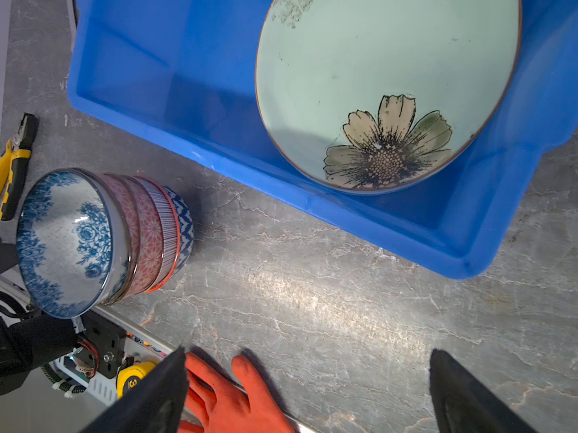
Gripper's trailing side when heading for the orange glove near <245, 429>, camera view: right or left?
Right.
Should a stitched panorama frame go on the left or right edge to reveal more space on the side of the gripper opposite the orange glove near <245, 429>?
Right.
